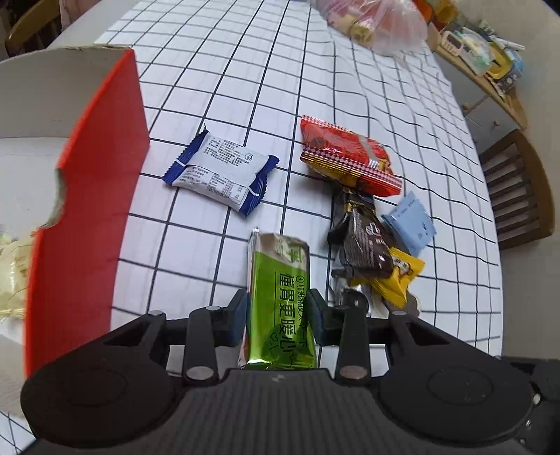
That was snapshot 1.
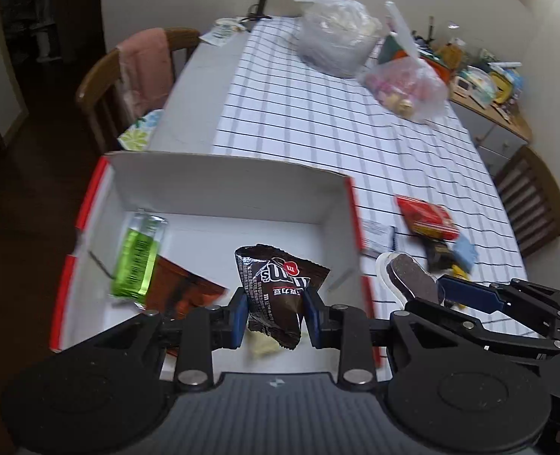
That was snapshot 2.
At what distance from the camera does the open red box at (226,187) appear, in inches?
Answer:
12.6 inches
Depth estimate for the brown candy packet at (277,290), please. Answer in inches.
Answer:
5.3 inches
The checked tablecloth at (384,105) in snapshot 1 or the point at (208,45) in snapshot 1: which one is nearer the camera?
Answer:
the point at (208,45) in snapshot 1
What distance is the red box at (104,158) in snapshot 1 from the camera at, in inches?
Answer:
5.0 inches
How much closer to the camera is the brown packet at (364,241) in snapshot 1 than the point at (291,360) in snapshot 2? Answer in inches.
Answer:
4.2 inches
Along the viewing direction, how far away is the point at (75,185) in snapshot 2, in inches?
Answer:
43.4 inches
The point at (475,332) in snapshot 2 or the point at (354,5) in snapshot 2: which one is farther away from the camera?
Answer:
the point at (354,5) in snapshot 2
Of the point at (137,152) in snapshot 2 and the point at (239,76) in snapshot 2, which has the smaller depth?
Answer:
the point at (137,152) in snapshot 2
